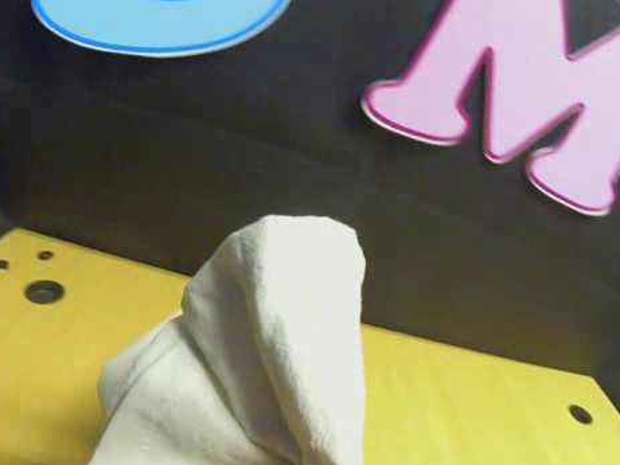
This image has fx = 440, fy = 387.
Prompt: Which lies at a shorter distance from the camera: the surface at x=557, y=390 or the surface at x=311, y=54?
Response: surface at x=311, y=54

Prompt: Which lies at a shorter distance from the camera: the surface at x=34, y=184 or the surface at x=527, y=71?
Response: surface at x=527, y=71

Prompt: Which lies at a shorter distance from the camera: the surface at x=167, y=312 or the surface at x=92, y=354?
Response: surface at x=92, y=354

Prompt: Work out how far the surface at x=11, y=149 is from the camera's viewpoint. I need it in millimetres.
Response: 464

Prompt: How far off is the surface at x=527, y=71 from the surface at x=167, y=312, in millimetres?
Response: 529

